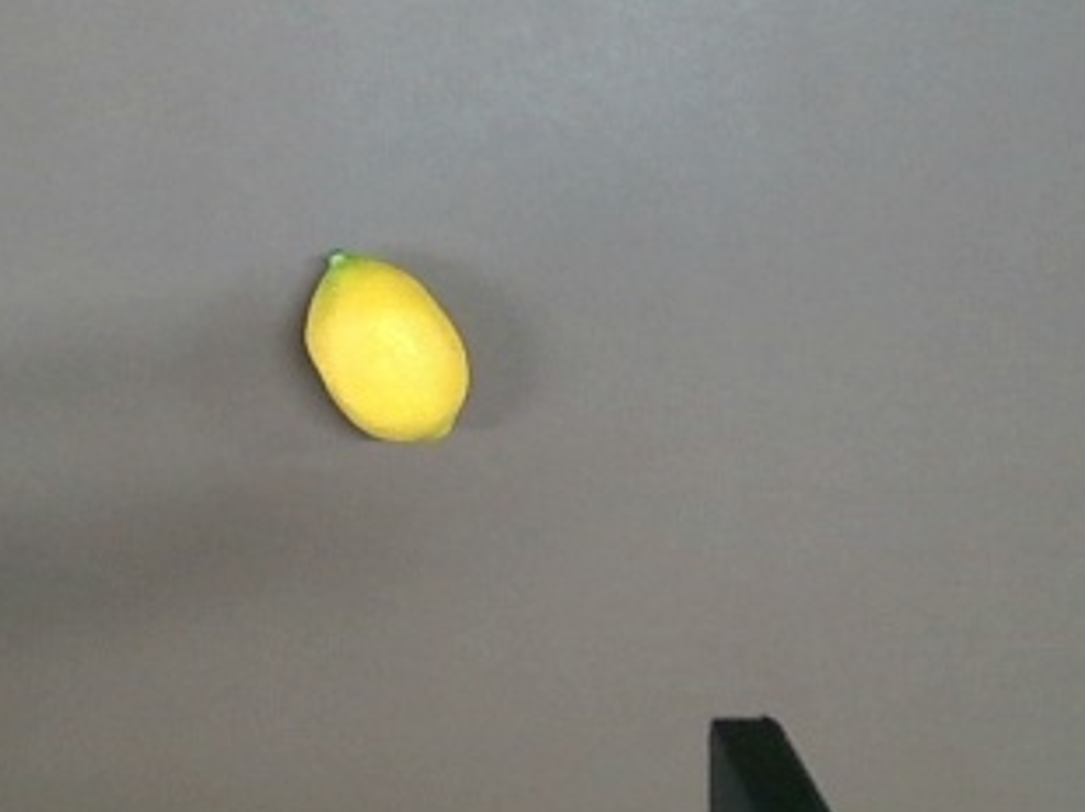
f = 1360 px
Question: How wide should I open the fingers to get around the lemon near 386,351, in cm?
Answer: roughly 8.7 cm

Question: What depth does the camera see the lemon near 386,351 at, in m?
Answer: It's 0.576 m away.

